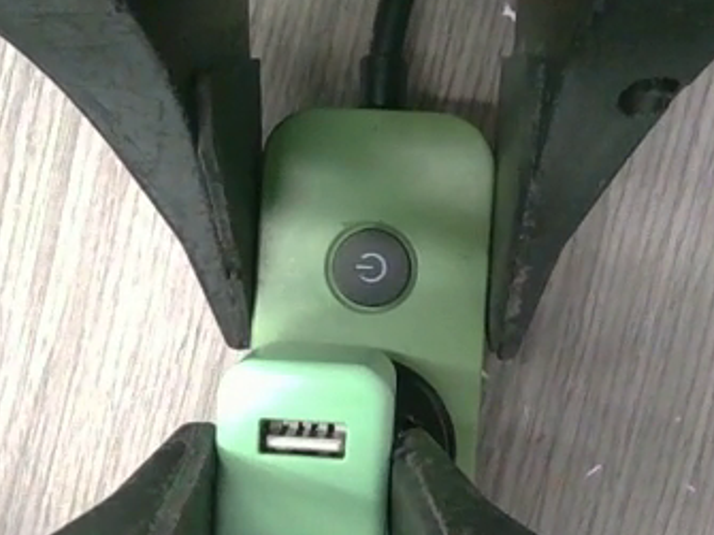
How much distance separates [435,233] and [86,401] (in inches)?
3.57

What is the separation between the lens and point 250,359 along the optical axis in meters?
0.134

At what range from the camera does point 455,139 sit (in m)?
0.180

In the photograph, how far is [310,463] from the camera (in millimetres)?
131

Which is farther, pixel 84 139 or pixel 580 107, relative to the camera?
pixel 84 139

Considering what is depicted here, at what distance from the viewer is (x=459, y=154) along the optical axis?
7.06 inches

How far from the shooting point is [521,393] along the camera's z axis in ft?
0.675

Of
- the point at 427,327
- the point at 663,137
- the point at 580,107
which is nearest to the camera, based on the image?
the point at 580,107

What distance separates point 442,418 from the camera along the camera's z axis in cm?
17.5

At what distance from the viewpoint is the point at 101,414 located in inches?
8.19

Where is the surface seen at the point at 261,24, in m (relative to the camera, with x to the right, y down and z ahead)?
(-0.022, -0.054, 0.210)

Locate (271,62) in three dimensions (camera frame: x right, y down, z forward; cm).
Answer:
(-1.9, -4.6, 21.0)

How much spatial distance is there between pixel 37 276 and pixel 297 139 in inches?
2.91

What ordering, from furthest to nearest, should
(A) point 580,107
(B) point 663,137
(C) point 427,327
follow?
(B) point 663,137 → (C) point 427,327 → (A) point 580,107

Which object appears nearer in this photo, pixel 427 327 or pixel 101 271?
pixel 427 327

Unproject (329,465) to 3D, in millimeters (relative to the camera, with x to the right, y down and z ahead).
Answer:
(-4, 29, 131)

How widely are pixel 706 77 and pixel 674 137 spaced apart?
0.57 inches

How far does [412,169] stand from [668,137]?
0.064 metres

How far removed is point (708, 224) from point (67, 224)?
143 mm

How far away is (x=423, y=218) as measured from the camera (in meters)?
0.179

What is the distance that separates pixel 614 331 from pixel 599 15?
118 millimetres

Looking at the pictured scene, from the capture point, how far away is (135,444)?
208 millimetres
